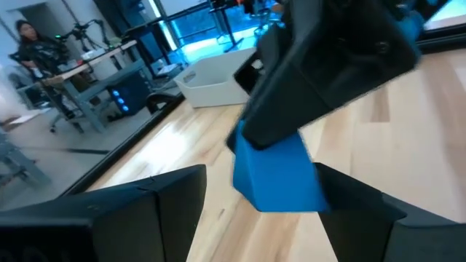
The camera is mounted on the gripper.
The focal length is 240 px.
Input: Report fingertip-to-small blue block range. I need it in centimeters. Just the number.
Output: 1.7
